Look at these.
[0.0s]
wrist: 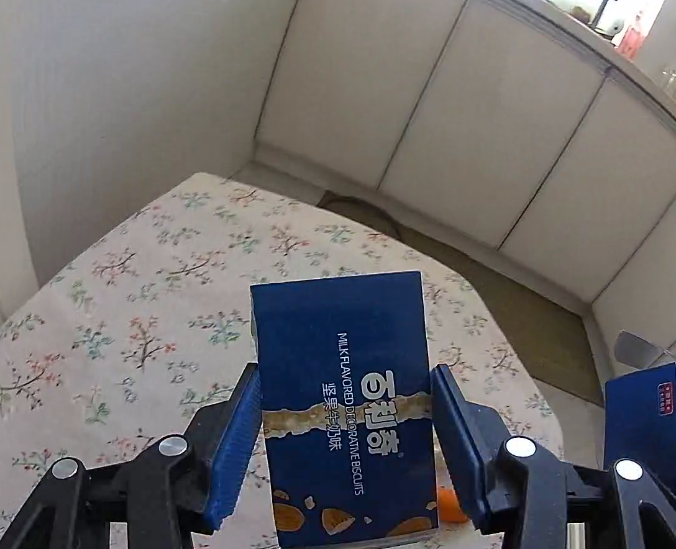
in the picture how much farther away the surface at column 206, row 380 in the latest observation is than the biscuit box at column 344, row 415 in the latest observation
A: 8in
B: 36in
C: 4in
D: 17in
A
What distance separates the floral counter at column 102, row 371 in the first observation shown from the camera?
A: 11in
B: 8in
A
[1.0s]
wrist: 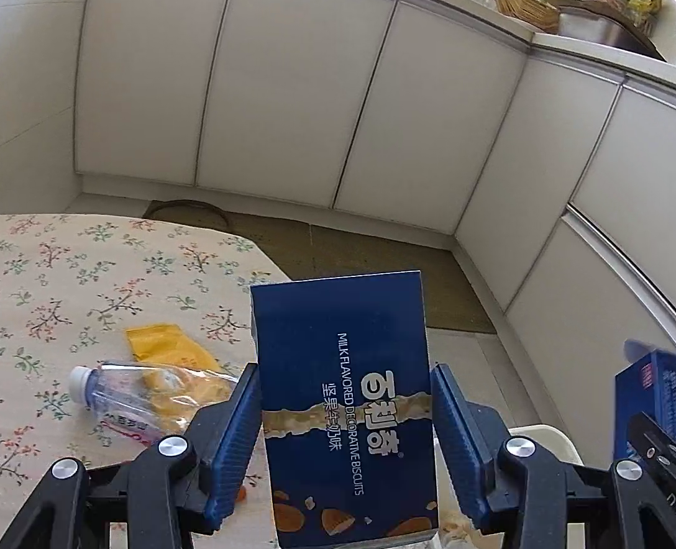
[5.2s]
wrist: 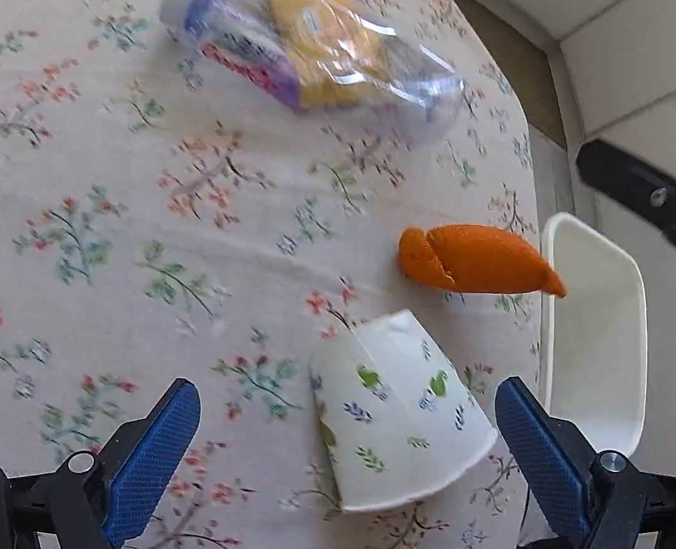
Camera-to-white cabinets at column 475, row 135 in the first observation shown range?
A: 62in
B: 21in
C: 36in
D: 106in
C
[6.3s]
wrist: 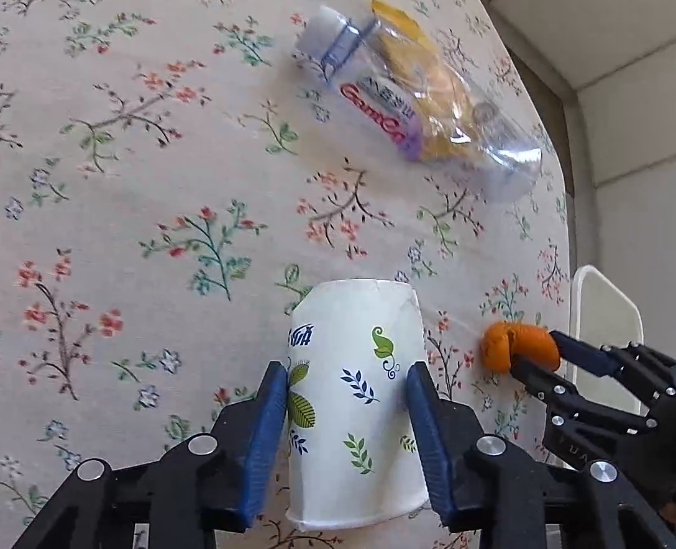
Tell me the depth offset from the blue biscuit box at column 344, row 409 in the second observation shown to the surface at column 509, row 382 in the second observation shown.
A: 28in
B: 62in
A
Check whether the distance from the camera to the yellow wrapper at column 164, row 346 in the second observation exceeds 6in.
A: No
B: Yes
B
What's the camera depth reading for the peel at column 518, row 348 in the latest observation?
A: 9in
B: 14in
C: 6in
A
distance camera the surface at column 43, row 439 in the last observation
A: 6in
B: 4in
B
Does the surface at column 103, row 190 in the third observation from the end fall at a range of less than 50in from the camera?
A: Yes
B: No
A
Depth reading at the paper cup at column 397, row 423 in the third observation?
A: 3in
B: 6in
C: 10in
B
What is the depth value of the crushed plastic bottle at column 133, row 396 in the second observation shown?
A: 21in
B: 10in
B
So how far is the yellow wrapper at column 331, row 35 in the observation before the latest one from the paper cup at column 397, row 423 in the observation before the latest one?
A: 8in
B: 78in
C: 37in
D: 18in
A
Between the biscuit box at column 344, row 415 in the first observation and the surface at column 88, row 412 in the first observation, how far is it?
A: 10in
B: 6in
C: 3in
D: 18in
A
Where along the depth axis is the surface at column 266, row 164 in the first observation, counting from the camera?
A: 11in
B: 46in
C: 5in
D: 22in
B
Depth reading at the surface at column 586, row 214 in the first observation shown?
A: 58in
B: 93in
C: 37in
C
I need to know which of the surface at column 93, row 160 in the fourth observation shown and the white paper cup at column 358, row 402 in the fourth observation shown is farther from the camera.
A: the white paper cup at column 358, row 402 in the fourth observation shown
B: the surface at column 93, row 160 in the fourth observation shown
B
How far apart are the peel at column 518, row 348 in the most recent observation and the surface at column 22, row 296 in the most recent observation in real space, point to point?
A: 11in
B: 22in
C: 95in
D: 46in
A
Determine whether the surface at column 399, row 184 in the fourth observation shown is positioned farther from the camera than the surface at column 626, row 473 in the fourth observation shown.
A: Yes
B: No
A
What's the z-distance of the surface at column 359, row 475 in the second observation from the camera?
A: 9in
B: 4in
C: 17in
B
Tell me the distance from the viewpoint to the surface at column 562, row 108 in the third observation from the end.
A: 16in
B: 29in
B
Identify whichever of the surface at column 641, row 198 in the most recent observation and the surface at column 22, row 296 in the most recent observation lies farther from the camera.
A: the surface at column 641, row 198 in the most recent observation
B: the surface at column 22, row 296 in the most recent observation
A
